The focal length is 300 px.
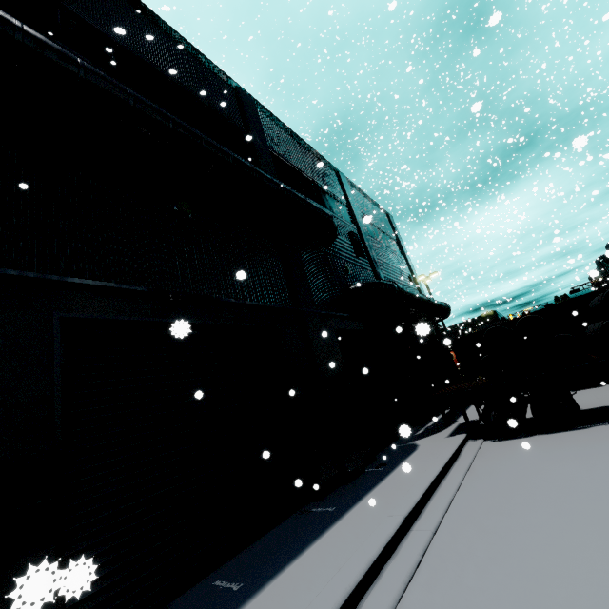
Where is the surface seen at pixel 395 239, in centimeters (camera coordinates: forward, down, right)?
(2420, -518, 722)

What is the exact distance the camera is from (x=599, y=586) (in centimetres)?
301

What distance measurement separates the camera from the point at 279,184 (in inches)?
376

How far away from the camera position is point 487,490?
584cm

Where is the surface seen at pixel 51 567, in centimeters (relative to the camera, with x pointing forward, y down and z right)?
(135, 117, -112)

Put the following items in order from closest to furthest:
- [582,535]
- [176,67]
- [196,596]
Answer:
1. [582,535]
2. [196,596]
3. [176,67]

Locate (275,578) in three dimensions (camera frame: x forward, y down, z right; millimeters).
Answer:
(4336, 3896, -413)

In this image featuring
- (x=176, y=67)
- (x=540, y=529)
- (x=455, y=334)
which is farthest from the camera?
(x=455, y=334)

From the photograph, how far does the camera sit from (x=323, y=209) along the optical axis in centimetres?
1160

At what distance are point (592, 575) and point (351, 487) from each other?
5.03 m

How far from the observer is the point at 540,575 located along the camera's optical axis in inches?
133

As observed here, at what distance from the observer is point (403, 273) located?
21938 mm

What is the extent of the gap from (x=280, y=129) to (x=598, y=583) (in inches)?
658

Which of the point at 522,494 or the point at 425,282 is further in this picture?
the point at 425,282

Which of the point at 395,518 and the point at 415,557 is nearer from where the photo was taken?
the point at 415,557

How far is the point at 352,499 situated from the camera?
6680 mm

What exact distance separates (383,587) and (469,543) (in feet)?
4.84

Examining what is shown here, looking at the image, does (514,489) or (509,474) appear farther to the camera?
(509,474)

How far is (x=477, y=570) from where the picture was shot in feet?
12.3

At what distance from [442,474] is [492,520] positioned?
2251 mm

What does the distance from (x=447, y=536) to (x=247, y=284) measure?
665 cm

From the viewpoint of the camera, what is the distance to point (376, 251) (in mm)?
18844

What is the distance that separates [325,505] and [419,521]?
2.27 meters
